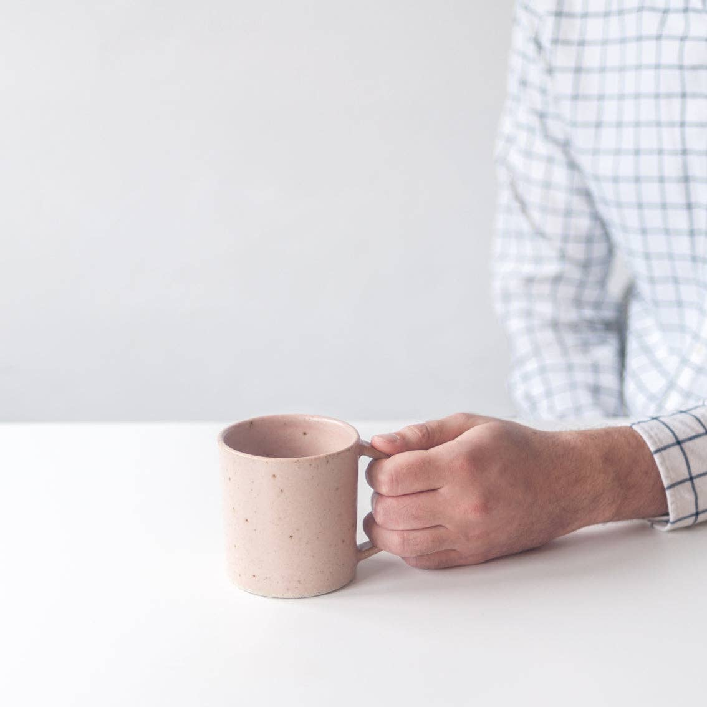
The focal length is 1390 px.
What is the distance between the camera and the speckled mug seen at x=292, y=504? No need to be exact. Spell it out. seventy-nine centimetres
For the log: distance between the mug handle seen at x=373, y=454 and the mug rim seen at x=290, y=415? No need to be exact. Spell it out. six centimetres
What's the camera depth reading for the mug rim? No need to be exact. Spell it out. eighty-six centimetres
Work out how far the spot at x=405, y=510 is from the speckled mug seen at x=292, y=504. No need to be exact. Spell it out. seven centimetres
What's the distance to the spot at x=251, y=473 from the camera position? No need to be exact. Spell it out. seventy-nine centimetres
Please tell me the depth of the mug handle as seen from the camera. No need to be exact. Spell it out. eighty-three centimetres
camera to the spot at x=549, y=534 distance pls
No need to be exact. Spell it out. eighty-seven centimetres
